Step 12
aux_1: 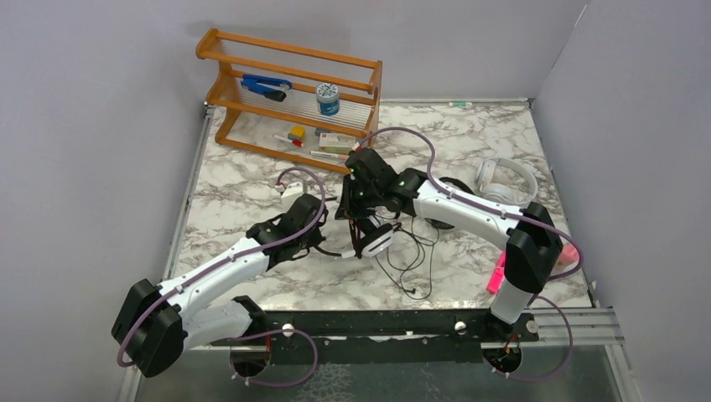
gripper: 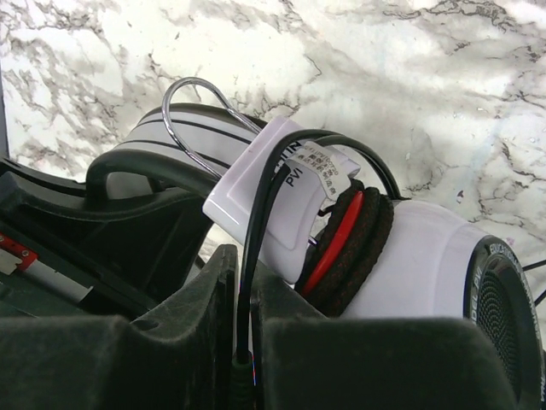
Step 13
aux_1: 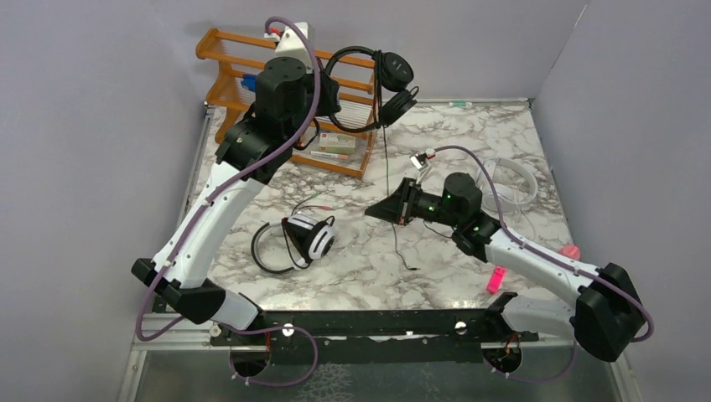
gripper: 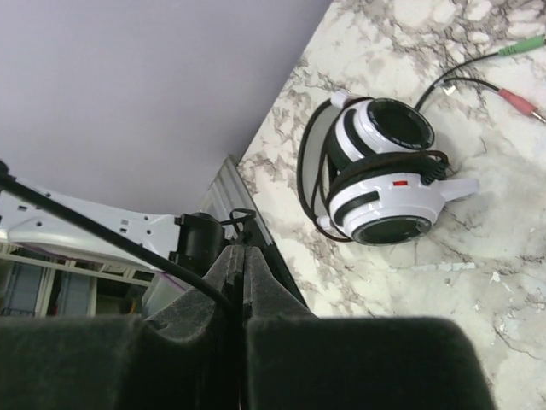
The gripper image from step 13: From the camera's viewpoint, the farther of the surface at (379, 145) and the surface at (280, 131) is the surface at (280, 131).
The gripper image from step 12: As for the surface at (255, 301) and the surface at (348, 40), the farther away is the surface at (348, 40).
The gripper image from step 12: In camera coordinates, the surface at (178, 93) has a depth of thirty-one centimetres.
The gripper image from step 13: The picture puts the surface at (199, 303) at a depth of nine centimetres.
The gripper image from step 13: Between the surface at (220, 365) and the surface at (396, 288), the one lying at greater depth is the surface at (396, 288).
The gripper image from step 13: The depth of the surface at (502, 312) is twenty-eight centimetres.
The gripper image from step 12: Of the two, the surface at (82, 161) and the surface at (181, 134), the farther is the surface at (82, 161).
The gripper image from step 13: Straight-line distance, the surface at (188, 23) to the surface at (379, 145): forty-five centimetres.
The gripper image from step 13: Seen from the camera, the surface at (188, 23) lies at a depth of sixty centimetres.
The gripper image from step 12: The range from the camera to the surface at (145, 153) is thirteen centimetres.
